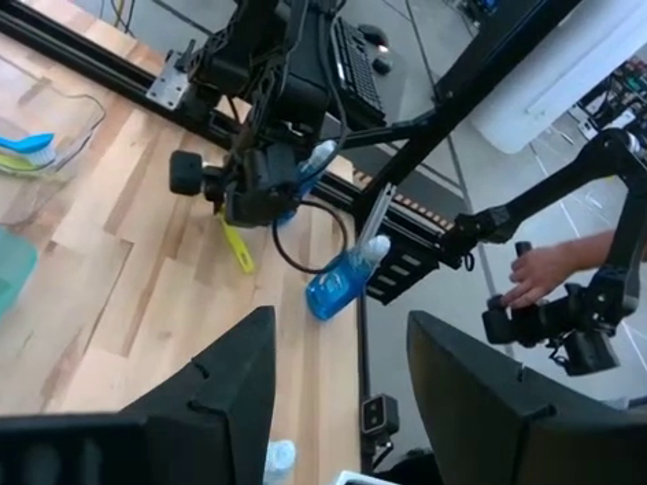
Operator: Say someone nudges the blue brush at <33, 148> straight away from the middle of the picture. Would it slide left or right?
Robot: Left.
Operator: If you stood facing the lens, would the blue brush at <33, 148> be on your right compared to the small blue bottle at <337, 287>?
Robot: Yes.
